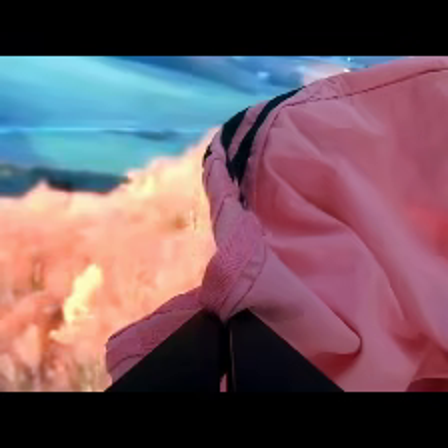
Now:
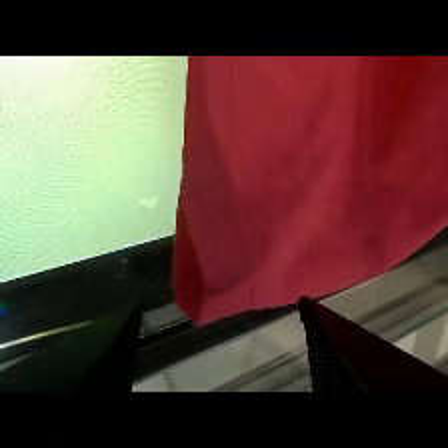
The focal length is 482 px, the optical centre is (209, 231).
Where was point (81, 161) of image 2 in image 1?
out of view
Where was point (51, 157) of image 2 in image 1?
out of view
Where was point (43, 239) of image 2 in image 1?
out of view
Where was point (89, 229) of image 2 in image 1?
out of view
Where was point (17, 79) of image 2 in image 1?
out of view
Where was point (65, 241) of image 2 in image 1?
out of view
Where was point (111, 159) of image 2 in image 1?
out of view
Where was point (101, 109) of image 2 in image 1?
out of view
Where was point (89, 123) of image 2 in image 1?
out of view
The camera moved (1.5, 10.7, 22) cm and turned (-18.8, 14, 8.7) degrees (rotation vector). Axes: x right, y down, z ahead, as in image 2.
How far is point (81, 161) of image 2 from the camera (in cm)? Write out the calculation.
Same point in image 1: out of view, so can't triangulate
Depth ~ 17.4 cm
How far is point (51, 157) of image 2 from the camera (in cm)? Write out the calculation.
Same point in image 1: out of view, so can't triangulate
Depth ~ 16.8 cm
